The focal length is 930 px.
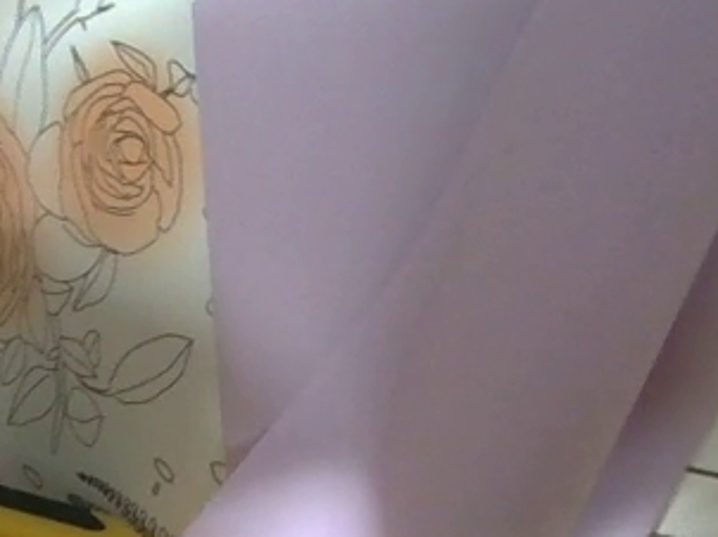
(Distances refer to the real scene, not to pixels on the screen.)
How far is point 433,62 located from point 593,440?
44mm

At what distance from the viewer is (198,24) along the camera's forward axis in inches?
4.86

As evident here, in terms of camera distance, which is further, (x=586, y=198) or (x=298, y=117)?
(x=298, y=117)

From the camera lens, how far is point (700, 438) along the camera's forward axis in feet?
0.31

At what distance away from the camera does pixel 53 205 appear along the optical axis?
0.14 metres

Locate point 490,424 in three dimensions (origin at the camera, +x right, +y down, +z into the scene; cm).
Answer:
(1.4, 1.7, 10.1)

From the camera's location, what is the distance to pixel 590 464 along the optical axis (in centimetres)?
9.5

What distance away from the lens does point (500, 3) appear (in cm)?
10.1

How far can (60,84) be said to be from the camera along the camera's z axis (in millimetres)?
140

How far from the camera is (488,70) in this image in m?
0.10

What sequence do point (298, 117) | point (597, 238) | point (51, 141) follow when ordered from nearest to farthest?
point (597, 238) → point (298, 117) → point (51, 141)

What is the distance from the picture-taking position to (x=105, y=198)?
0.14 metres

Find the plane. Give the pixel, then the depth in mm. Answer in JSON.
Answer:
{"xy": [521, 293], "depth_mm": 98}

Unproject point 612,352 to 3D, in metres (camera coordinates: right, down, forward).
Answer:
(0.025, 0.008, 0.093)

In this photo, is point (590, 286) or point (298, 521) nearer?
point (590, 286)

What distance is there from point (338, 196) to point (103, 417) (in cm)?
5.8

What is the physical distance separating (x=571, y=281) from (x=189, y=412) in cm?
6.3
